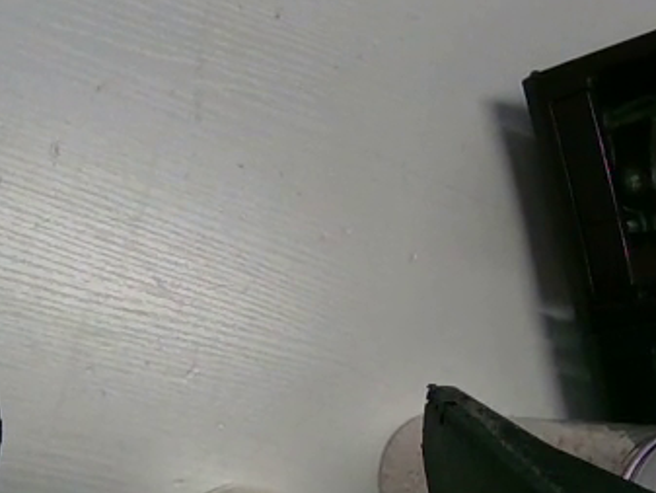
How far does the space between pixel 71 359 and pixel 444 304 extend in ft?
0.570

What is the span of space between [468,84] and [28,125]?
0.211 meters

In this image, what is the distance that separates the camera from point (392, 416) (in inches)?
13.62

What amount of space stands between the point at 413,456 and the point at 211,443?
0.283 ft

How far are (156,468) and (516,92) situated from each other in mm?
255

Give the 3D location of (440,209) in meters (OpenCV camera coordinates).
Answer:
(0.052, -0.017, 0.375)

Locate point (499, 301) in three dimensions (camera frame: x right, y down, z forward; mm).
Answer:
(82, 27, 380)

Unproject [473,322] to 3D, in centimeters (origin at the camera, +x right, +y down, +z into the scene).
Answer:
(6.8, 3.7, 37.2)

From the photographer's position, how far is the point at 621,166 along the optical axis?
364 millimetres

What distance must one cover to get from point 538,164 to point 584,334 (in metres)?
0.088

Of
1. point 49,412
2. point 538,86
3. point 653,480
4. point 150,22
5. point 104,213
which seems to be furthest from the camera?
point 538,86

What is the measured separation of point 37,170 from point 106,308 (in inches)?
2.44

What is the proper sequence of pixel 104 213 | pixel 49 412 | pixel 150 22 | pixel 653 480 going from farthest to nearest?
pixel 150 22 > pixel 104 213 > pixel 49 412 > pixel 653 480

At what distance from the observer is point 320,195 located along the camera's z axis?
0.350 metres

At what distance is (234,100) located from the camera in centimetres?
34.1

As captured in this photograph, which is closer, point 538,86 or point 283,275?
point 283,275

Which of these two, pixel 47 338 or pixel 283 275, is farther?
pixel 283 275

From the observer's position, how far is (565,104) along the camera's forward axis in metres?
0.368

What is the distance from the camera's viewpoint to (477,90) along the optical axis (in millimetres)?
395

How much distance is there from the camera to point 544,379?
15.08 inches

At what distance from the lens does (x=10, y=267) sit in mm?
289

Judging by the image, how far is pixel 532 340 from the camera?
384 mm
